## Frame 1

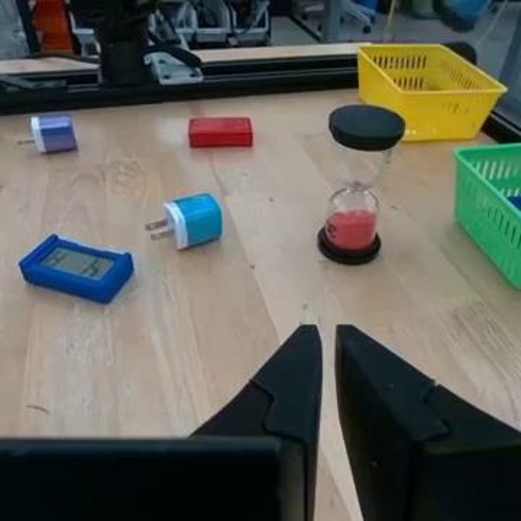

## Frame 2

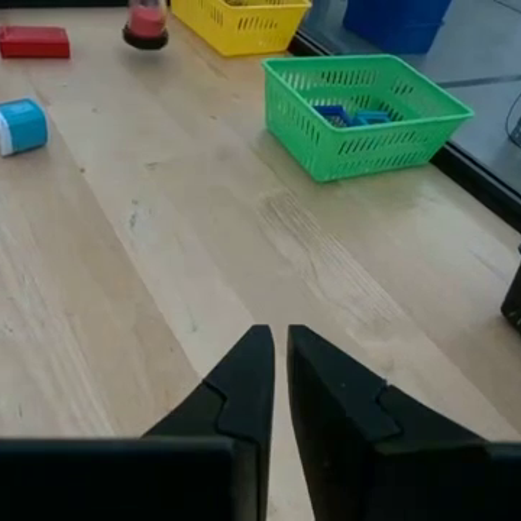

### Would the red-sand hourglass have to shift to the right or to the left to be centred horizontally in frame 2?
Right.

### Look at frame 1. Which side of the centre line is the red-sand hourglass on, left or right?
Right.

